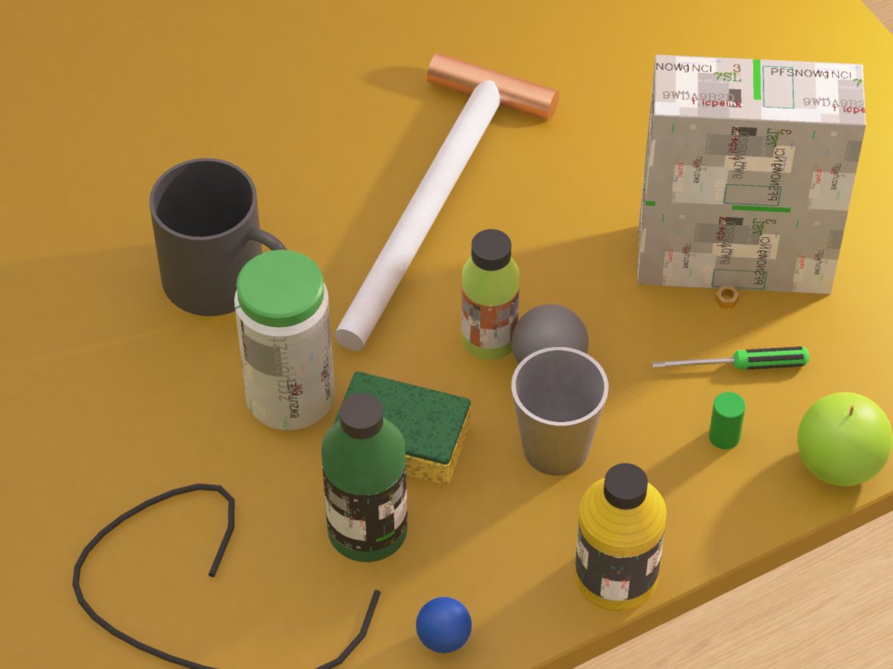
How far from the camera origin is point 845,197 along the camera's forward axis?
1.79 metres

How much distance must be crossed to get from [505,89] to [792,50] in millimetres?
259

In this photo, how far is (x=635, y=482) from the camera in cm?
163.5

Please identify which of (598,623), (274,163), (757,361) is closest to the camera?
(598,623)

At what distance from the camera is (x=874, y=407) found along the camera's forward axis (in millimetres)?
1753

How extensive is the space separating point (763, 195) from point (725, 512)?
0.795 ft

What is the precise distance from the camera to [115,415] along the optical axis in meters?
1.82

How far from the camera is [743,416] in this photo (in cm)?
178.1

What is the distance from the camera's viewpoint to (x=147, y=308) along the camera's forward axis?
1884 mm

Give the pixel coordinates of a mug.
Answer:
(202, 212)

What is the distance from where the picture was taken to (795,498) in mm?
1775

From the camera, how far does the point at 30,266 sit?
1910 mm

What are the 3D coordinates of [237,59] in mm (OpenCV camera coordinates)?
(-180, -237, 2047)

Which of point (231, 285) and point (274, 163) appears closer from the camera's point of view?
point (231, 285)

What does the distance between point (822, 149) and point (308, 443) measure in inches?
17.47

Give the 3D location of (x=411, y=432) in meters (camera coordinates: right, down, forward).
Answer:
(-0.026, 0.073, 1.770)

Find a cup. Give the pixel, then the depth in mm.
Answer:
[558, 398], 1794 mm

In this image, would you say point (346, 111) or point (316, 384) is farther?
point (346, 111)

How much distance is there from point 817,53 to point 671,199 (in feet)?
1.03
